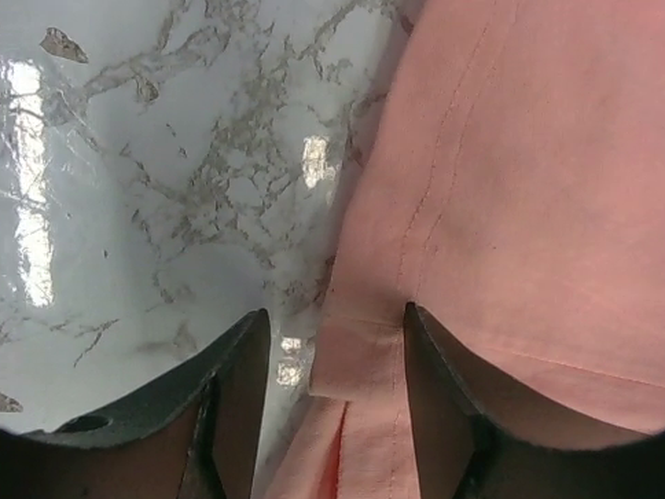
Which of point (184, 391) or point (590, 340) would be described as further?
point (590, 340)

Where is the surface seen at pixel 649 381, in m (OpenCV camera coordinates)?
(0.110, 0.046, 0.184)

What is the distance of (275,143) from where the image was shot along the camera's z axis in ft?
0.45

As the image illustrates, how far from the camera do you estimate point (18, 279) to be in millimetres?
129

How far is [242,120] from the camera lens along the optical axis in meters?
0.13

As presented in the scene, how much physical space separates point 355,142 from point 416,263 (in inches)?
1.45

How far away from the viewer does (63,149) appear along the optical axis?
0.12m

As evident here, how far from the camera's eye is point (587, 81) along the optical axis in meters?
0.15

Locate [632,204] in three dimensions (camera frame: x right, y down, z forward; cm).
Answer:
(9.2, -1.4, 16.3)

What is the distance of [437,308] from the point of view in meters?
0.15

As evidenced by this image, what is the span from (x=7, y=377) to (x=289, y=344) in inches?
2.88

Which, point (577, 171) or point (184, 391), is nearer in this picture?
point (184, 391)

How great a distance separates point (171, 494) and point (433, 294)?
0.338ft

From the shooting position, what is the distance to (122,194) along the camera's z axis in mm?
130

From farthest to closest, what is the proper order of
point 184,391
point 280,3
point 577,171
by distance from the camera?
point 577,171 > point 280,3 > point 184,391

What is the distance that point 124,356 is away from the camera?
0.14 m

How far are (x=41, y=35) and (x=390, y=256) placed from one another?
0.315 feet

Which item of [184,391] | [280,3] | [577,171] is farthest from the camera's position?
[577,171]

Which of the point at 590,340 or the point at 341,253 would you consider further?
the point at 590,340

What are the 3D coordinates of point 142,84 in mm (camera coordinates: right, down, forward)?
(-43, -37, 123)

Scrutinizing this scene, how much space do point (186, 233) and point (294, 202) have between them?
29 mm

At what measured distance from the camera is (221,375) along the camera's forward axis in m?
0.09

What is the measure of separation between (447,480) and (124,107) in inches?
4.06
